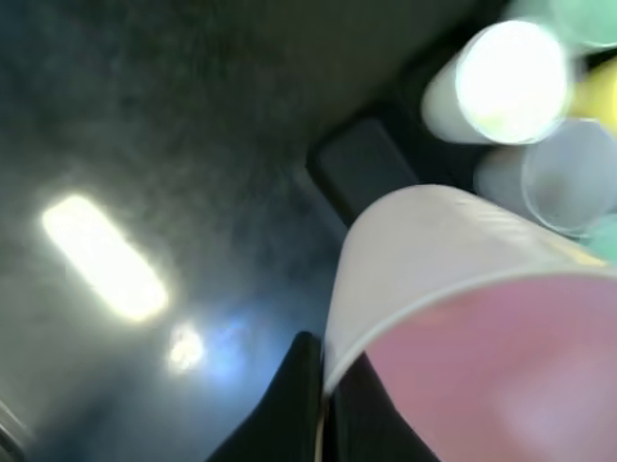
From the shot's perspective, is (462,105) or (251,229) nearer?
(462,105)

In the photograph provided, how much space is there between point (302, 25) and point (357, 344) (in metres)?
0.31

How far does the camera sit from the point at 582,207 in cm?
27.8

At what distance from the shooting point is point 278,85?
1.056 ft

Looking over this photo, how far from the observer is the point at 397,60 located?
0.33 meters

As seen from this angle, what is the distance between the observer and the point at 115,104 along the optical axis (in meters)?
0.31

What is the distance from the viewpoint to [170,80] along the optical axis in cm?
31.0

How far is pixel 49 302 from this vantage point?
0.31 m

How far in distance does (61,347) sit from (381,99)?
1.032 ft

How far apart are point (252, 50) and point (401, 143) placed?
0.451ft

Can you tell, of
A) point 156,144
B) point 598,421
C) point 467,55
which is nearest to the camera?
point 598,421

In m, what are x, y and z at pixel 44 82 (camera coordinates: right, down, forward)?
(-0.192, -0.108, 0.298)

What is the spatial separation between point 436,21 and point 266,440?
14.02 inches

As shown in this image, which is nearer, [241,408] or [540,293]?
[540,293]

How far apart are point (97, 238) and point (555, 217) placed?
0.32 meters

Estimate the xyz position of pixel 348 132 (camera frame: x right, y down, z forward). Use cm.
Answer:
(3.2, -7.8, 33.3)

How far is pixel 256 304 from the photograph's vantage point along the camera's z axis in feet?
1.09

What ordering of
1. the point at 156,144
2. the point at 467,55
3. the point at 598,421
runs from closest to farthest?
1. the point at 598,421
2. the point at 467,55
3. the point at 156,144

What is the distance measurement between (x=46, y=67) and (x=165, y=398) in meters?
0.27

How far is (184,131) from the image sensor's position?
31.5 centimetres

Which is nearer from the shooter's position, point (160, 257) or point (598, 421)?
point (598, 421)

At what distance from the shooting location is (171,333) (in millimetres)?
325

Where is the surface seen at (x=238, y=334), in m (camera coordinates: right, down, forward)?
(-0.056, 0.083, 0.333)
